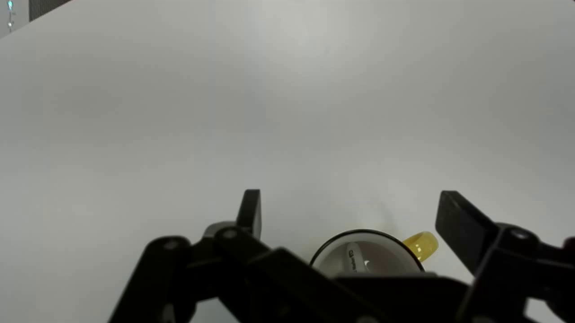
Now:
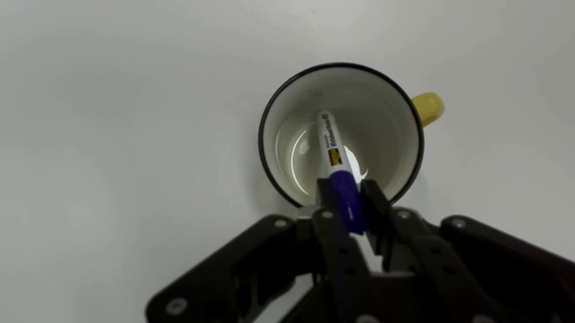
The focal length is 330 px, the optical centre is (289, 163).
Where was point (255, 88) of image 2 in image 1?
[283, 218]
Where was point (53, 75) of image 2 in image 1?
[117, 219]
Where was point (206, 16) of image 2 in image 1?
[237, 160]
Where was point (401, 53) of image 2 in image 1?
[398, 180]
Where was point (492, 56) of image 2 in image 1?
[470, 178]
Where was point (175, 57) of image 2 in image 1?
[215, 197]
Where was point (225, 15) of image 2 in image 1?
[253, 158]
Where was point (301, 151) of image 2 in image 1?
hidden
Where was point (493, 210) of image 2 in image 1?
hidden
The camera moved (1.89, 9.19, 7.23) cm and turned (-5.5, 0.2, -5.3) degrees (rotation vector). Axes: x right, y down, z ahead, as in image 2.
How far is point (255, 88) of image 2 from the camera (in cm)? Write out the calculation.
In image 1: (283, 218)
Lens distortion: small
With the camera's turn undone = (283, 218) rotated by (5.5, -0.2, 5.3) degrees = (278, 185)
Shift in y = 185 - 88 = 97 px
Pixels from centre = 185 - 163 = 22 px
Depth = (focal length * move down - pixels from centre * move ahead) / shift = (330 * 9.19 - 22 * 7.23) / 97 = (3032.7 - 159.06) / 97 = 2873.64 / 97 = 29.6 cm
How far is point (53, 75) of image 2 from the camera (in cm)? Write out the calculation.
In image 1: (117, 219)
Lens distortion: small
With the camera's turn undone = (117, 219) rotated by (5.5, -0.2, 5.3) degrees = (114, 171)
Shift in y = 171 - 75 = 96 px
Pixels from centre = 171 - 163 = 8 px
Depth = (focal length * move down - pixels from centre * move ahead) / shift = (330 * 9.19 - 8 * 7.23) / 96 = (3032.7 - 57.84) / 96 = 2974.86 / 96 = 31.0 cm
